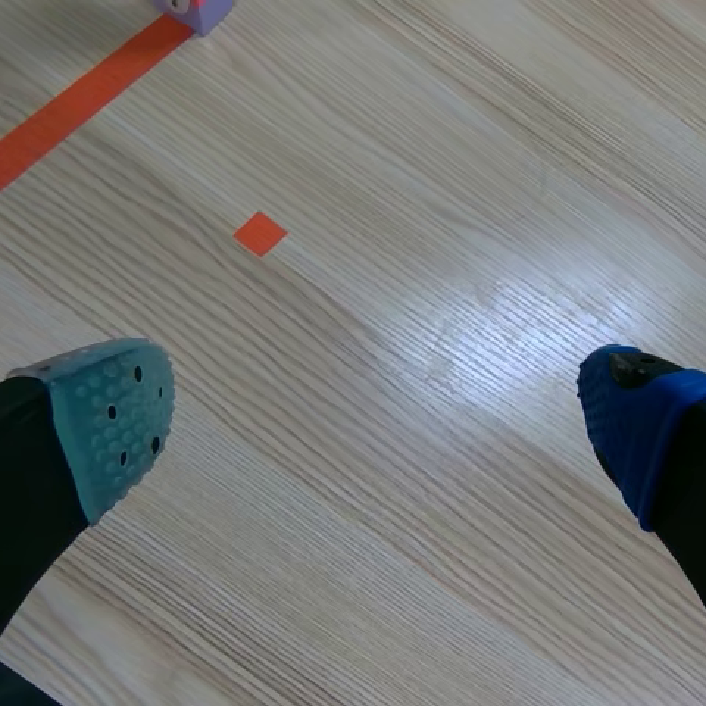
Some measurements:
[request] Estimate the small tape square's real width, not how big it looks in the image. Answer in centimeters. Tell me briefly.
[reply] Maybe 2.0 centimeters.
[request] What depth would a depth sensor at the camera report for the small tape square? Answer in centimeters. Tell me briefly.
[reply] About 30.2 centimeters.
